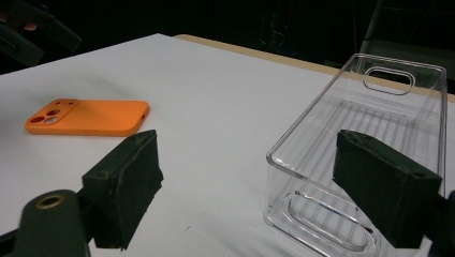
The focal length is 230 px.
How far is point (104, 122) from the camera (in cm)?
30.6
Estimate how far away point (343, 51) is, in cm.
171.0
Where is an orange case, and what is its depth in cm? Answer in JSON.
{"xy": [88, 116], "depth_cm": 31.8}
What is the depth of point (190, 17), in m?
1.55
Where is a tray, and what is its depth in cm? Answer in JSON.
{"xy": [365, 123], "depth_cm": 31.1}
